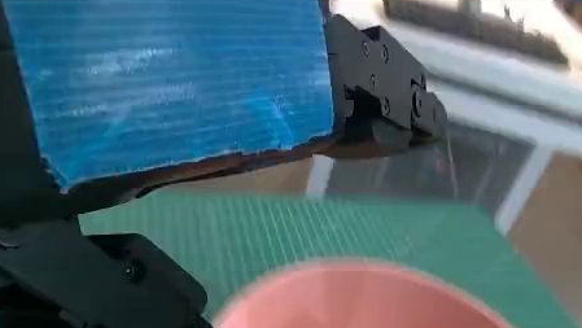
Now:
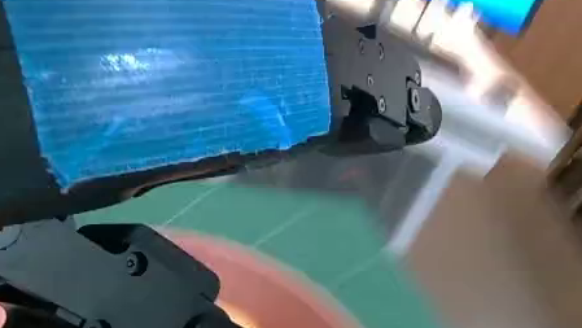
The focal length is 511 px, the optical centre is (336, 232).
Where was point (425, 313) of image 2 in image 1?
[562, 315]
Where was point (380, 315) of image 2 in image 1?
[521, 320]
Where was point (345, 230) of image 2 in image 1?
[475, 239]
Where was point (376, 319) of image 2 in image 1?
[518, 324]
